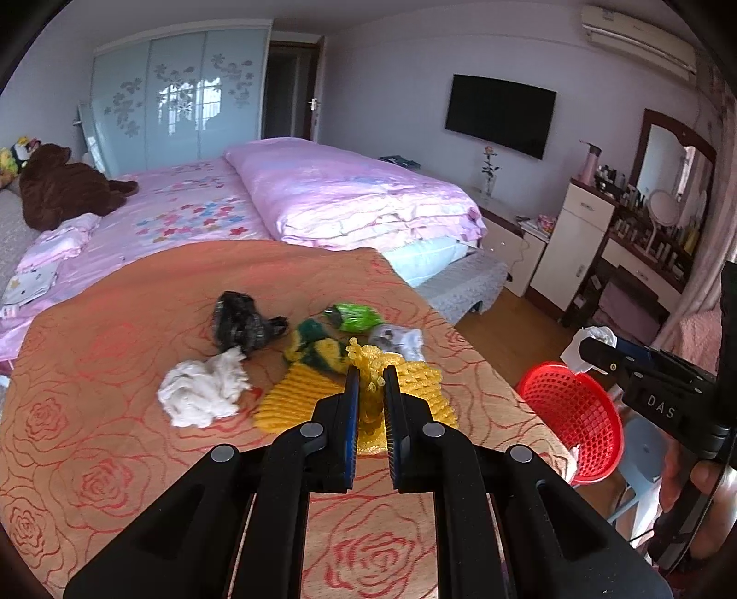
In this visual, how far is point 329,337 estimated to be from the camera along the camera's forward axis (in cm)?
25.8

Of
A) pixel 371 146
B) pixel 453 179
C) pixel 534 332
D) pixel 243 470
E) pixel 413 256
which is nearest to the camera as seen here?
pixel 243 470

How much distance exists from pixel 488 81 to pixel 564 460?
2.330 meters

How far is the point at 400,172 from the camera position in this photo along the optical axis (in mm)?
1198

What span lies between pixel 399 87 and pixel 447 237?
2.283 metres

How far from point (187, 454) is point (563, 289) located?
1714mm

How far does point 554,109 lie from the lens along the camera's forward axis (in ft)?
3.996

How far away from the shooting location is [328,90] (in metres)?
3.139

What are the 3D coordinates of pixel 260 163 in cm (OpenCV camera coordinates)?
(-44.5, -59.4, 101.3)

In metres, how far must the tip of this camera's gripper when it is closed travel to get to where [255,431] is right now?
0.128

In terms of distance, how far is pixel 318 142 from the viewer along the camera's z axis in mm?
3626

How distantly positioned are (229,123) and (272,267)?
134.62 inches

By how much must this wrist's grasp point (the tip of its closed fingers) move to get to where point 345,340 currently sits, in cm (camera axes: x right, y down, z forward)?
(-2.4, 0.0, 16.5)

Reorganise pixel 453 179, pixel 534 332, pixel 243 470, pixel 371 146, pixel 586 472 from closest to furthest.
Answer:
pixel 243 470 → pixel 586 472 → pixel 534 332 → pixel 453 179 → pixel 371 146

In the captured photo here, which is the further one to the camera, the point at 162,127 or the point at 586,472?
the point at 162,127

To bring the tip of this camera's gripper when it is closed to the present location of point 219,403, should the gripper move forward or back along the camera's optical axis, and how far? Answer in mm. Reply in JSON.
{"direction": "forward", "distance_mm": 53}

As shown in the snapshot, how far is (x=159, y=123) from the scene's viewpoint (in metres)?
2.044

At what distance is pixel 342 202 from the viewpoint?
0.739 meters

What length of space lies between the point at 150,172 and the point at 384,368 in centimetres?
240.6

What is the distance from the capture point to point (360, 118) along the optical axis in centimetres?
284.1

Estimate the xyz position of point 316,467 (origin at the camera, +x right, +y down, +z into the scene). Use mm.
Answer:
(-13, 41, 64)

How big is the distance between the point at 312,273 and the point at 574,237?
1437 millimetres

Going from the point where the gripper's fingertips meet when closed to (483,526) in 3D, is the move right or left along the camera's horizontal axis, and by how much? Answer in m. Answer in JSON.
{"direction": "right", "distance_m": 0.023}

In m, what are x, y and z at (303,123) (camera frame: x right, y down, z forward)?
(-0.877, -2.476, 3.194)

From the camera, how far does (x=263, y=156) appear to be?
3.794ft

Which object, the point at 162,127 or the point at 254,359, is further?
the point at 162,127
